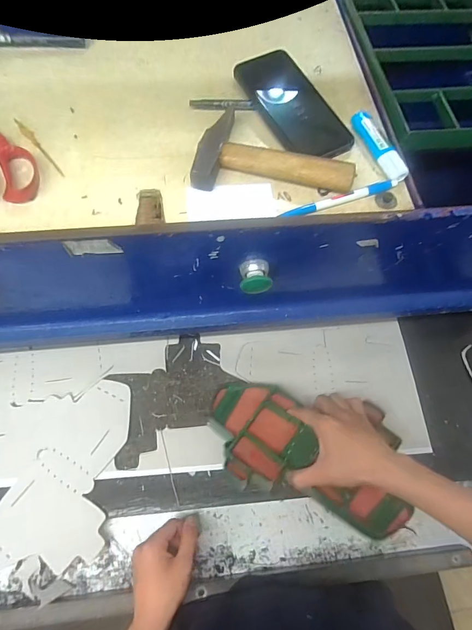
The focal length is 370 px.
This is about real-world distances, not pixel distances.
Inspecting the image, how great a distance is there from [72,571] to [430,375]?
25.77 inches

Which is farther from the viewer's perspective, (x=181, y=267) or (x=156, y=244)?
(x=181, y=267)

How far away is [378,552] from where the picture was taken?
0.562m

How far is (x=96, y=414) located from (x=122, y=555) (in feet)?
0.693

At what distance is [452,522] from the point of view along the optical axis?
15.04 inches

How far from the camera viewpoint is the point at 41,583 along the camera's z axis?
0.523 m

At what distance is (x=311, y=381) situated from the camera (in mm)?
633

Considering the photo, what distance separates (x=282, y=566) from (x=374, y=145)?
0.593 meters

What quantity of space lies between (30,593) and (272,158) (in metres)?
0.662

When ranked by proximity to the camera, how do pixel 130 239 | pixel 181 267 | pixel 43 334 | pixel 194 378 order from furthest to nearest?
pixel 194 378 → pixel 43 334 → pixel 181 267 → pixel 130 239

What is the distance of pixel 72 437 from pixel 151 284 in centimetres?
30.6

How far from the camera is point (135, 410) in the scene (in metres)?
0.604

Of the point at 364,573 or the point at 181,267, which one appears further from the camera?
the point at 364,573

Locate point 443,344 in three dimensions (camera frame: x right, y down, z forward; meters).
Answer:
(0.383, 0.054, 0.675)

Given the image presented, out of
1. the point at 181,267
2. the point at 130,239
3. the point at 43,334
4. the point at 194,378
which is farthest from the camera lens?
the point at 194,378

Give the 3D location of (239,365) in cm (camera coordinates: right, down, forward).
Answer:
(0.6, 8.7, 63.6)

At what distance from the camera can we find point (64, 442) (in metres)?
0.577

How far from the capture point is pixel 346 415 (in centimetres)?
49.1

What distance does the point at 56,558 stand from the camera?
53.2 centimetres

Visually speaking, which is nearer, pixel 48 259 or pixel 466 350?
pixel 48 259

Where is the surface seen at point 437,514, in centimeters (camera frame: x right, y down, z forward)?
(21.6, 21.4, 39.2)

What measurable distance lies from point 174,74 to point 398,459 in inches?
21.75

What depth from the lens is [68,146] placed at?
412mm
